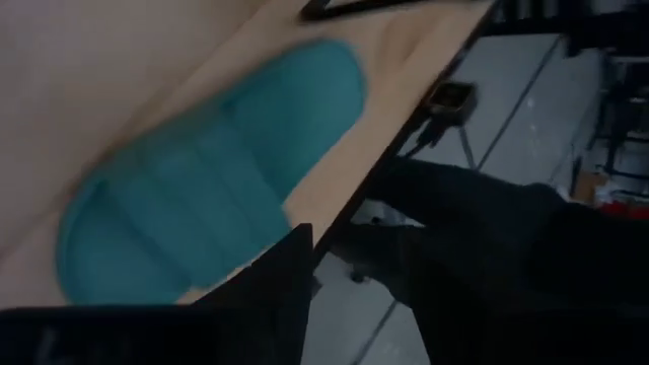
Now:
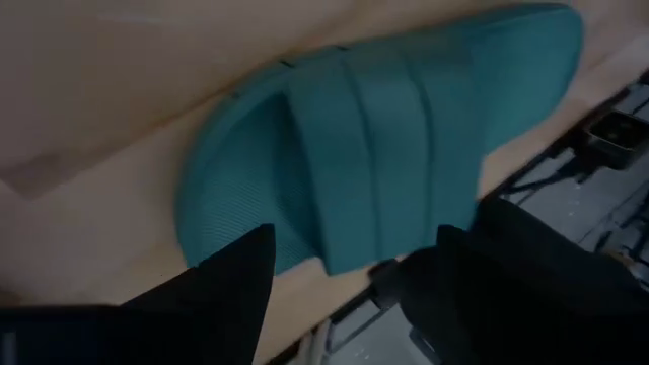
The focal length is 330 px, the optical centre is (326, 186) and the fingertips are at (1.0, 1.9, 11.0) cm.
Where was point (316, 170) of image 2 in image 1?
[145, 226]
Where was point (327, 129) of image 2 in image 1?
[140, 196]
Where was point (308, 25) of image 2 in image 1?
[117, 126]
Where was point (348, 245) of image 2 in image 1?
[202, 267]
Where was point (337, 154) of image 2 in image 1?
[155, 210]
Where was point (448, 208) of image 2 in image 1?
[264, 219]
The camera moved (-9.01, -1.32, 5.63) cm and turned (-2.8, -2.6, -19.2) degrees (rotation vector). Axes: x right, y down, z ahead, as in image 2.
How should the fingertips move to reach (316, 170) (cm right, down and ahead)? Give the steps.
Match in image 1: (145, 226)
Lens distortion: small
Without the rotation = (145, 226) rotated by (2.8, 2.6, 19.2) degrees = (163, 152)
Parallax in x = 163 − 316 = -153 px
Pixels from centre = 163 − 326 = -163 px
Depth = (focal length × move right − pixels from centre × move ahead) / parallax = (330 × (-9.01) − (-163) × 5.63) / (-153) = (-2973.3 − (-917.69)) / (-153) = -2055.61 / (-153) = 13.4 cm
Right of the camera = (x − centre x) × depth / focal length = (316 − 326) × 13.4 / 330 = -0.4 cm
Down from the camera = (y − centre y) × depth / focal length = (170 − 186) × 13.4 / 330 = -0.6 cm
Offset = (right, down, depth) − fingertips = (-0.4, -0.6, 13.4) − (1.0, 1.9, 11.0) = (-1.4, -2.5, 2.4) cm
Between the fingers? no
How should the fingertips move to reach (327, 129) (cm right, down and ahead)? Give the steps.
Match in image 1: (140, 196)
Lens distortion: small
Without the rotation = (140, 196) rotated by (2.8, 2.6, 19.2) degrees = (168, 122)
Parallax in x = 168 − 327 = -159 px
Pixels from centre = 168 − 326 = -158 px
Depth = (focal length × move right − pixels from centre × move ahead) / parallax = (330 × (-9.01) − (-158) × 5.63) / (-159) = (-2973.3 − (-889.54)) / (-159) = -2083.76 / (-159) = 13.1 cm
Right of the camera = (x − centre x) × depth / focal length = (327 − 326) × 13.1 / 330 = 0.0 cm
Down from the camera = (y − centre y) × depth / focal length = (129 − 186) × 13.1 / 330 = -2.3 cm
Offset = (right, down, depth) − fingertips = (0.0, -2.3, 13.1) − (1.0, 1.9, 11.0) = (-1.0, -4.2, 2.1) cm
Between the fingers? no
